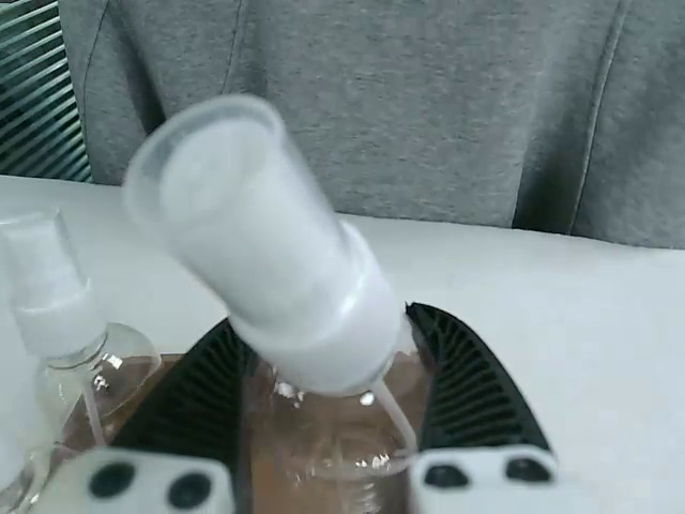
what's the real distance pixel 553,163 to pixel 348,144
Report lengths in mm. ~168 millimeters.
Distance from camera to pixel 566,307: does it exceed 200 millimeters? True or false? True.
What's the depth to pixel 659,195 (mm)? ~343 millimeters.
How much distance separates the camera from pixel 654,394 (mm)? ~264 millimeters.
